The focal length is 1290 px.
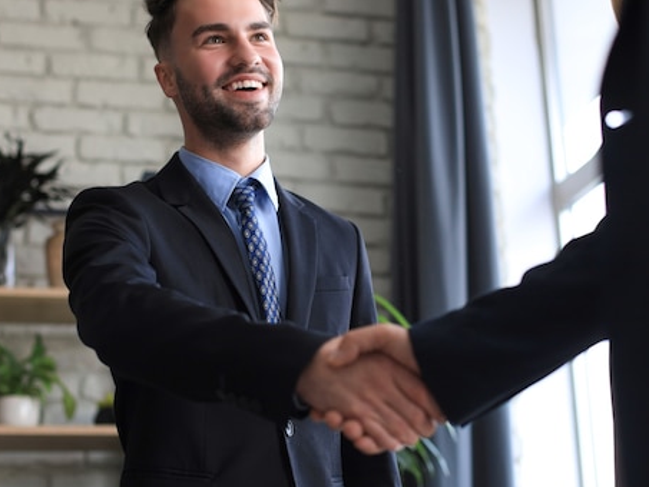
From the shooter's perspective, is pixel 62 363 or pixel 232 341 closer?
pixel 232 341

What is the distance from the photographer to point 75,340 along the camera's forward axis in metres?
3.88

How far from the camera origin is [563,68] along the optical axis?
13.8ft

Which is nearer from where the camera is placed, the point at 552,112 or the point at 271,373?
the point at 271,373

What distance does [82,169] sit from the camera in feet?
13.3

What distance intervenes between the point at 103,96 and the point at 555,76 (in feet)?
4.83

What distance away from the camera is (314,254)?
78.6 inches

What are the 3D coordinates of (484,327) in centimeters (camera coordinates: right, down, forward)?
(18, 10, 146)

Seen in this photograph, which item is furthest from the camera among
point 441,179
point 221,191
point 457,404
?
point 441,179

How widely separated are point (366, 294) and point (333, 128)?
2.22 metres

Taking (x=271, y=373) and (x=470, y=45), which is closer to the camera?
(x=271, y=373)

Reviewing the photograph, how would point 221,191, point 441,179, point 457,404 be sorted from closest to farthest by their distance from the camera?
1. point 457,404
2. point 221,191
3. point 441,179

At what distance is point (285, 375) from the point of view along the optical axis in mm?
1599

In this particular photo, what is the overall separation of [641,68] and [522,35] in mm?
3212

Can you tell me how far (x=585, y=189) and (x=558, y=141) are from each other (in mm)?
293

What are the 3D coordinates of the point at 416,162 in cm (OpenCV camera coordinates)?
(28, -24, 389)

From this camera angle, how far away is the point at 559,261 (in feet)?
5.47

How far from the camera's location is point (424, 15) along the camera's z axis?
3.96m

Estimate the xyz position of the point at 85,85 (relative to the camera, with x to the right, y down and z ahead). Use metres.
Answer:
(-0.77, -0.51, 4.15)

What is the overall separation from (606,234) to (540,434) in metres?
2.73

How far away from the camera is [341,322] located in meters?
1.97

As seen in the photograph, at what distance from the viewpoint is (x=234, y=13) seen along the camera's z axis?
7.16 ft

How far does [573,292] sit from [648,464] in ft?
1.60
